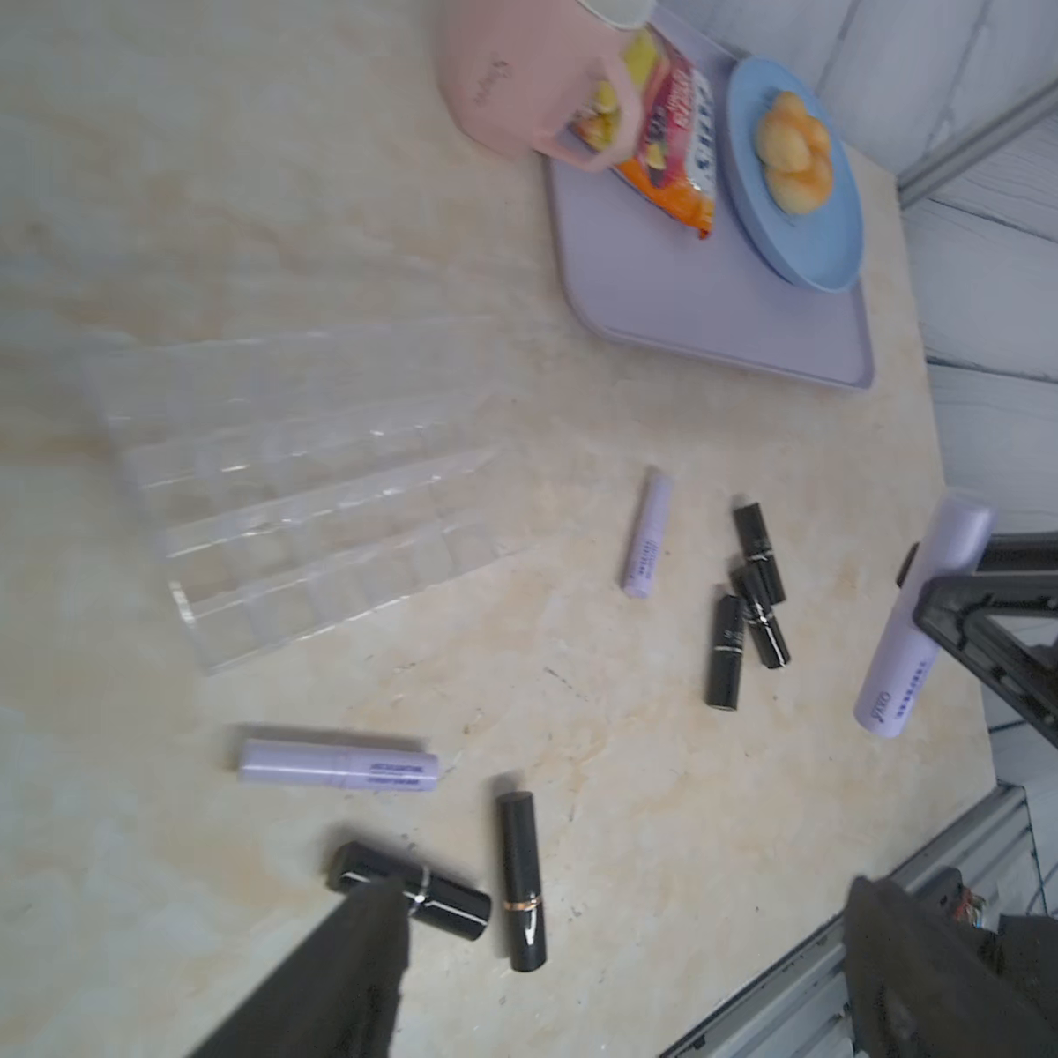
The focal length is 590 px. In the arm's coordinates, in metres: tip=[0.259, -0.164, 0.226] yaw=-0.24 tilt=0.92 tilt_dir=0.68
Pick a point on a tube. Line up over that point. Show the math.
Tube: pixel (962, 523)
Going straight down, the gripper lands at: (310, 776)
Gap right in the picture ≈ 0.108 m
Gap up in the picture ≈ 0.073 m
Picture right, in the arm's axes = (cos(yaw), sin(yaw)) = (cos(-0.24), sin(-0.24)) = (0.971, -0.238)
Picture up, in the arm's axes = (-sin(yaw), cos(yaw)) = (0.238, 0.971)
Move = gap right · picture right + gap up · picture up = 0.108 · (0.971, -0.238) + 0.073 · (0.238, 0.971) = (0.122, 0.045) m
Goal = tip + move = (0.259, -0.164) + (0.122, 0.045) = (0.381, -0.119) m
Distance to move = √(0.122² + 0.045²) = 0.130 m
Already lined up (within 0.02 m)? 0.130 ≥ 0.02, so no
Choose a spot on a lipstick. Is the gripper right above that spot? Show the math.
Lipstick: pixel (762, 622)
Going straight down, the gripper lands at: (310, 776)
Gap right in the picture ≈ 0.297 m
Gap up in the picture ≈ 0.081 m
Picture right, in the arm's axes = (cos(yaw), sin(yaw)) = (cos(-0.24), sin(-0.24)) = (0.971, -0.238)
Picture up, in the arm's axes = (-sin(yaw), cos(yaw)) = (0.238, 0.971)
Move = gap right · picture right + gap up · picture up = 0.297 · (0.971, -0.238) + 0.081 · (0.238, 0.971) = (0.308, 0.008) m
Goal = tip + move = (0.259, -0.164) + (0.308, 0.008) = (0.567, -0.156) m
Distance to move = √(0.308² + 0.008²) = 0.308 m
Lined up (within 0.02 m)? 0.308 ≥ 0.02, so no
